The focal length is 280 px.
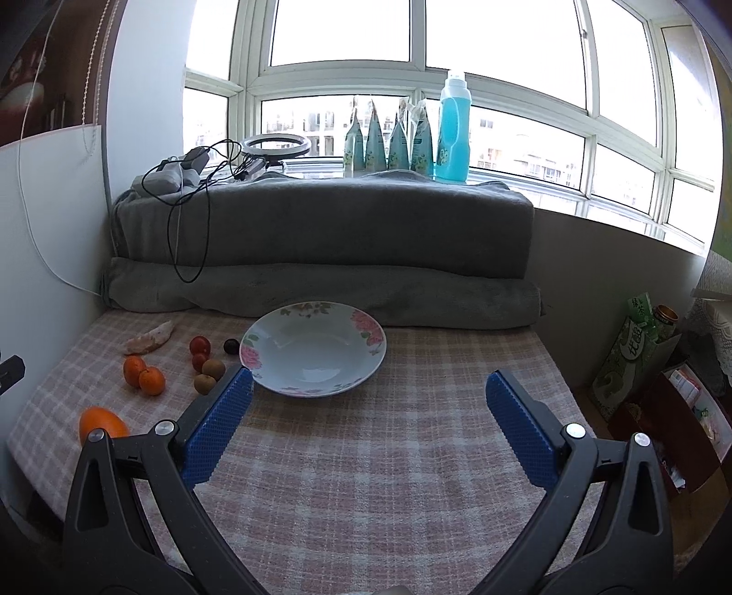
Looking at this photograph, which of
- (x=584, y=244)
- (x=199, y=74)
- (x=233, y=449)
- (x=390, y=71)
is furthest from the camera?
(x=390, y=71)

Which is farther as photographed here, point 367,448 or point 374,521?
point 367,448

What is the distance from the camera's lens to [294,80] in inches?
35.38

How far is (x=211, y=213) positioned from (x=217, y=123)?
0.79 metres

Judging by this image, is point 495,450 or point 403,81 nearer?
point 495,450

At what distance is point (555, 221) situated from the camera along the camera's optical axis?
1.268 ft

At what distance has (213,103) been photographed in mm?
807

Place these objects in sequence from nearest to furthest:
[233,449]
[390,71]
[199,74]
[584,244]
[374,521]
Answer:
1. [374,521]
2. [233,449]
3. [584,244]
4. [199,74]
5. [390,71]

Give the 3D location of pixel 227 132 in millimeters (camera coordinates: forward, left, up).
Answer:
(956, 591, 663)

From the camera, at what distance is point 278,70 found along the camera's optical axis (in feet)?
2.89

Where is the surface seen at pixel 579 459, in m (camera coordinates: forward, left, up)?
(0.048, -0.057, -0.045)

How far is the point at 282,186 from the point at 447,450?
40.6 centimetres

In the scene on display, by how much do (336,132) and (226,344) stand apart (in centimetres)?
101.2

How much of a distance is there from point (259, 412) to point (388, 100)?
1.17 meters

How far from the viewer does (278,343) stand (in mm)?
357

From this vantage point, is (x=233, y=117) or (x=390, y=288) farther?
(x=233, y=117)

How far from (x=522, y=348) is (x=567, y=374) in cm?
32.9

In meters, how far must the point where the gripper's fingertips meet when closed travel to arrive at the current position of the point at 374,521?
0.15

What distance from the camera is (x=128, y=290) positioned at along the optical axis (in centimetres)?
41.2

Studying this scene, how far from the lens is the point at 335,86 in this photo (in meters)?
0.91

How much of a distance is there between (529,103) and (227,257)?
4.186ft

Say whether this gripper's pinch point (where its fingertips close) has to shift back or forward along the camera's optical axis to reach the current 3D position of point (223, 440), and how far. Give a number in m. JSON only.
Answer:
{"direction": "back", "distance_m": 0.053}

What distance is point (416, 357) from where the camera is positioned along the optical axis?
36.3 centimetres

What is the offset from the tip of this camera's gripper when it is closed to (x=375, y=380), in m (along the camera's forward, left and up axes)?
(0.195, -0.009, -0.072)

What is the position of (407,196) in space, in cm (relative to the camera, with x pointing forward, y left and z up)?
(39.0, -5.8, 13.3)

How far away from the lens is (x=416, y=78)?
2.893ft

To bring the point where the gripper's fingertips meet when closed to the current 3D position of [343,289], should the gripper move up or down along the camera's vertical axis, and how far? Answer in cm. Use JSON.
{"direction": "up", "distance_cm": 3.4}
